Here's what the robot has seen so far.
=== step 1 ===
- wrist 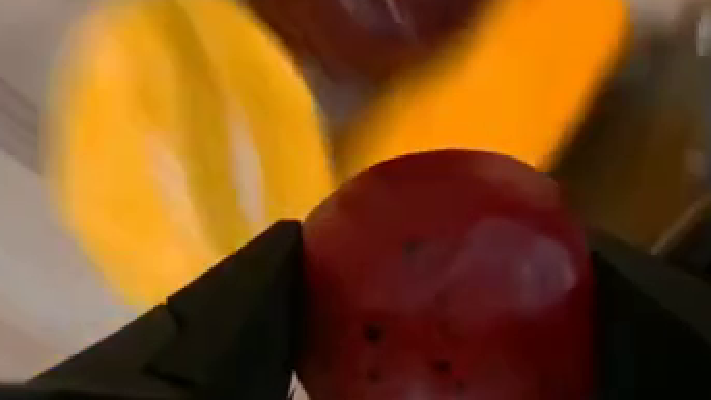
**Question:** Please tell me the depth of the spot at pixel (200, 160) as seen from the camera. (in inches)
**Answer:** 6.8

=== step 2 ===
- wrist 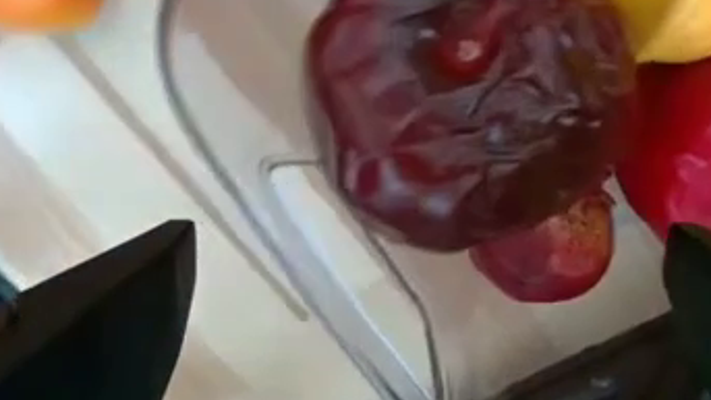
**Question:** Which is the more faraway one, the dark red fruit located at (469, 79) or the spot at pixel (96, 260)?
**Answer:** dark red fruit located at (469, 79)

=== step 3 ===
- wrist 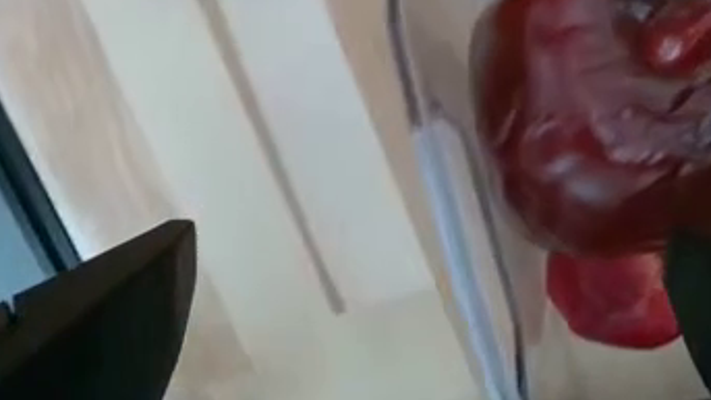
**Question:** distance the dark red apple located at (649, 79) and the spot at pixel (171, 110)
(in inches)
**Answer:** 7.1

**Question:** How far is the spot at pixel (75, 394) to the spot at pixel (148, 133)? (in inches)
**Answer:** 7.8

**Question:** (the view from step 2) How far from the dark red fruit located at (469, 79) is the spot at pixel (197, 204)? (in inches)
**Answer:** 6.3

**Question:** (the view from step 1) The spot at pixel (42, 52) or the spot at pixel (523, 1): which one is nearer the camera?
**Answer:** spot at pixel (523, 1)

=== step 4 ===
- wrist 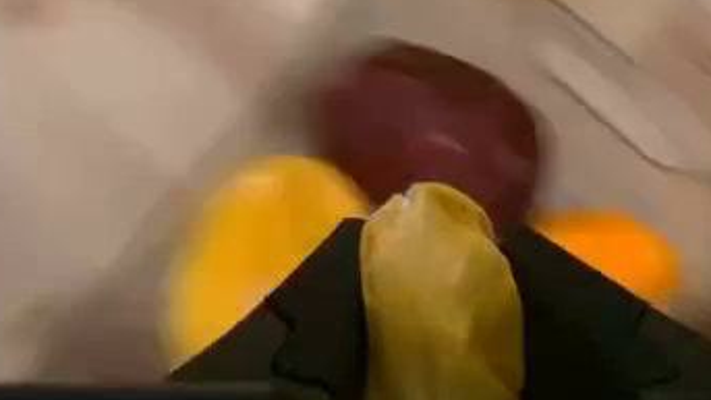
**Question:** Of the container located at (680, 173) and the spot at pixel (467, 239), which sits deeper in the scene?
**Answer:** container located at (680, 173)

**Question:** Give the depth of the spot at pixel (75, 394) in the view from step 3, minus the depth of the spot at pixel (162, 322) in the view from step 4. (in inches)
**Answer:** -8.1

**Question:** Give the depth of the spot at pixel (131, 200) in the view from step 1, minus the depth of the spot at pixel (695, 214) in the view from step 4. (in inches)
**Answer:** -4.8

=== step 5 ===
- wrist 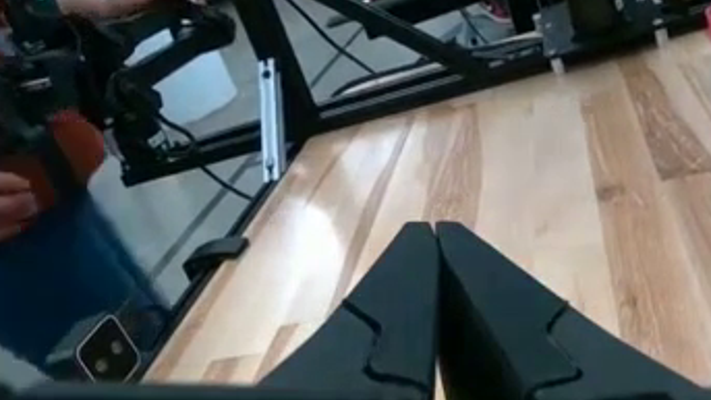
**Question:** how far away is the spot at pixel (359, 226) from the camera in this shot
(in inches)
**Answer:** 22.3

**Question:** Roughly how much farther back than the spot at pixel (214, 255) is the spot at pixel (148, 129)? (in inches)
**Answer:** 11.9

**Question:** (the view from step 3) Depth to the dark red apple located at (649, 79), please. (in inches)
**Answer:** 5.0

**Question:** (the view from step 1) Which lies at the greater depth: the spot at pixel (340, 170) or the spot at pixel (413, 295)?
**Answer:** spot at pixel (340, 170)

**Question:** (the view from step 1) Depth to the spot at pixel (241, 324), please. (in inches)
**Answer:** 2.9

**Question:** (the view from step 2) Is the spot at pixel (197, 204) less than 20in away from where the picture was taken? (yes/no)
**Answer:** Yes

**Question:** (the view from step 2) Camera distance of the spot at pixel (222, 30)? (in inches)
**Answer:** 9.0

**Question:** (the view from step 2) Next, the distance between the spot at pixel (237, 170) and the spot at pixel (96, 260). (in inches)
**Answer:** 6.5

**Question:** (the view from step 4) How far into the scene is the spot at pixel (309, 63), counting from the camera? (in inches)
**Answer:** 11.2

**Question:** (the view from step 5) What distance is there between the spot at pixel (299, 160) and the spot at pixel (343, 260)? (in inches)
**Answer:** 10.3

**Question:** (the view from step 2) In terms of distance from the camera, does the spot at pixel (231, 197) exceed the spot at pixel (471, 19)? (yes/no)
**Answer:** Yes

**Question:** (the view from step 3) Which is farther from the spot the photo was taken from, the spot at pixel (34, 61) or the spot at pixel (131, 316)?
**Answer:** spot at pixel (34, 61)

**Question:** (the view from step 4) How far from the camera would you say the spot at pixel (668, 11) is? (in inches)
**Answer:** 11.5

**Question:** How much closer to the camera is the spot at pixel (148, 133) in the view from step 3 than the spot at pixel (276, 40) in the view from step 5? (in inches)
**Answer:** 20.7

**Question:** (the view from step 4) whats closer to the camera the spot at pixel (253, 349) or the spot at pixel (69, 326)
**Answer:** spot at pixel (253, 349)

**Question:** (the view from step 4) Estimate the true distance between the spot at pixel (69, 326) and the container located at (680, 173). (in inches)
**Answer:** 10.5

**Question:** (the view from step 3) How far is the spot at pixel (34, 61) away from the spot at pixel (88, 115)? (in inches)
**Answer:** 1.1

